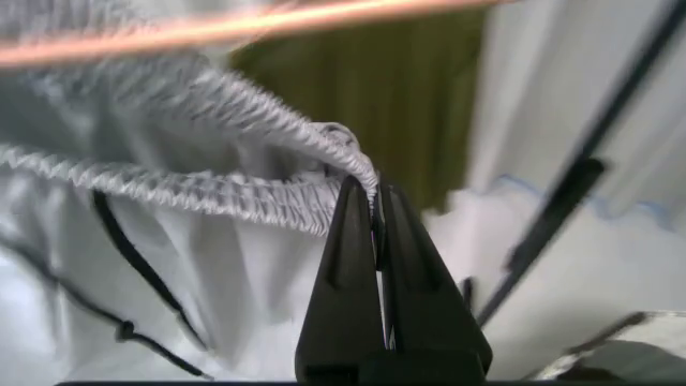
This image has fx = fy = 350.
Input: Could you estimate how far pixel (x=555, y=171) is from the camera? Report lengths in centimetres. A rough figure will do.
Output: 118 centimetres
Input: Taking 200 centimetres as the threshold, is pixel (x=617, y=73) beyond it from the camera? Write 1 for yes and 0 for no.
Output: 0
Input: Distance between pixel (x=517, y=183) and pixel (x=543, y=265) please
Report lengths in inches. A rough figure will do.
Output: 13 inches
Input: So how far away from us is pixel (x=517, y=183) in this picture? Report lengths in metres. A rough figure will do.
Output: 1.30 metres
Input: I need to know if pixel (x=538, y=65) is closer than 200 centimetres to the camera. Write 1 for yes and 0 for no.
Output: 1
